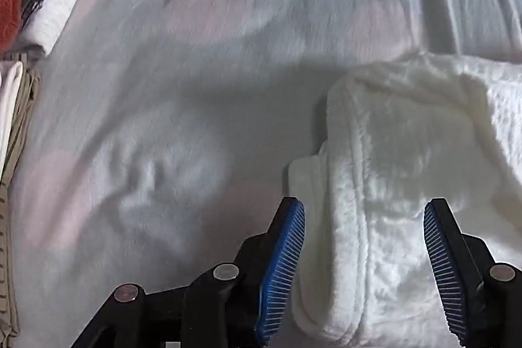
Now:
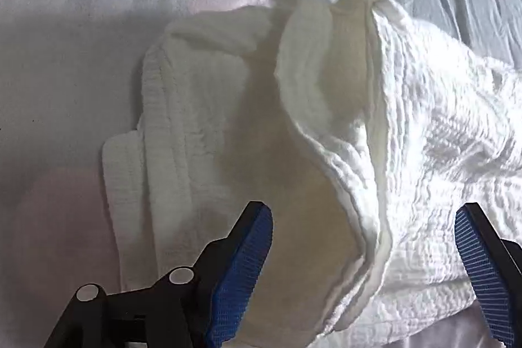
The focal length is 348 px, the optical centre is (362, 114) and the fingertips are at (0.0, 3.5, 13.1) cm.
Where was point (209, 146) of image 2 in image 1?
[383, 169]
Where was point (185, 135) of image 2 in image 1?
[363, 161]
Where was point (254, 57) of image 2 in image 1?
[422, 99]
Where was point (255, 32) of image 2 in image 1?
[421, 80]
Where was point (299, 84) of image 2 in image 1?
[461, 121]
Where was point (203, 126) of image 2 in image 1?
[379, 153]
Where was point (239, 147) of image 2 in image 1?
[409, 170]
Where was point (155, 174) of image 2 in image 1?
[335, 191]
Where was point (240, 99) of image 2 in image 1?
[411, 133]
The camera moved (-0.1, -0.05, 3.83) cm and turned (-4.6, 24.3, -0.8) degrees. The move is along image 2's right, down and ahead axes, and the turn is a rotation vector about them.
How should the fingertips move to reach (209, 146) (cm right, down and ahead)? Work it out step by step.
Match in image 1: (383, 169)
Lens distortion: too large to triangulate
Depth by eye ≈ 14.8 cm
Right of the camera ≈ -7.0 cm
Down from the camera ≈ 1.4 cm
From the fingertips = (right, down, depth) - fingertips = (-7.0, 1.4, 14.8) - (0.0, 3.5, 13.1) = (-7.0, -2.1, 1.7) cm
Between the fingers? no
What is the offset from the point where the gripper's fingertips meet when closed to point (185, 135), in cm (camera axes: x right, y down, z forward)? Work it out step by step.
Match in image 1: (363, 161)
Lens distortion: too large to triangulate
Depth by eye ≈ 14.5 cm
Right of the camera ≈ -8.1 cm
Down from the camera ≈ 1.0 cm
From the fingertips = (right, down, depth) - fingertips = (-8.1, 1.0, 14.5) - (0.0, 3.5, 13.1) = (-8.1, -2.5, 1.4) cm
Between the fingers? no
